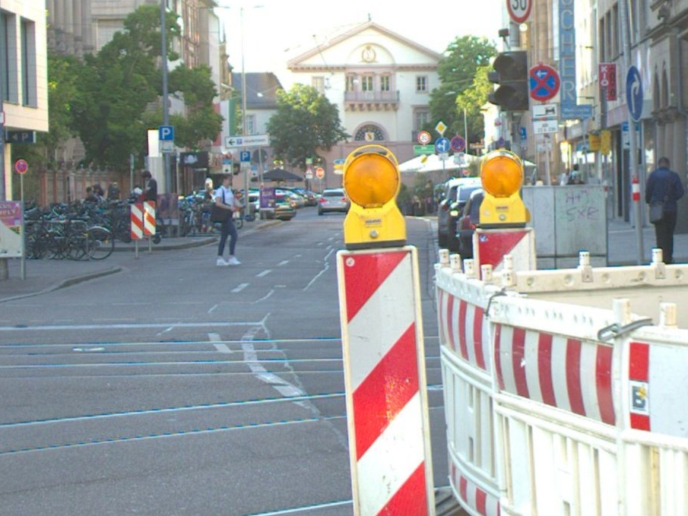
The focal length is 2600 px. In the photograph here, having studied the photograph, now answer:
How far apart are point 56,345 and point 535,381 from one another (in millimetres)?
14453

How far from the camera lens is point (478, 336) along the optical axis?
10.9 metres

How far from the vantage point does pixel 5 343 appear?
23.7 meters

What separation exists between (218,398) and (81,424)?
1877 millimetres

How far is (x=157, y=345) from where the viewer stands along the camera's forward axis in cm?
2314

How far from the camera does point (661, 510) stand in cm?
746

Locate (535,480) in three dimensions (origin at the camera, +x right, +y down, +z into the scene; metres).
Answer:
(0.68, 0.79, 9.33)

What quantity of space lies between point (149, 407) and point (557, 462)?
27.0 ft

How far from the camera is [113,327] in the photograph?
26.1 metres

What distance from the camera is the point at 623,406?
801cm

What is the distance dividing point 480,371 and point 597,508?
8.44 feet

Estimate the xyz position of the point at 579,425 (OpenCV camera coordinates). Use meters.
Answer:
(0.78, 0.55, 8.62)

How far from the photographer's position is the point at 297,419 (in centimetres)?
1587

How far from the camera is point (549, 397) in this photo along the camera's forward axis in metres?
9.04

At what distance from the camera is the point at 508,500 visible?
10.3 m

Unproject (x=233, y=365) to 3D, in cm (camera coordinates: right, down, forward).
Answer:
(-86, 83, 2021)
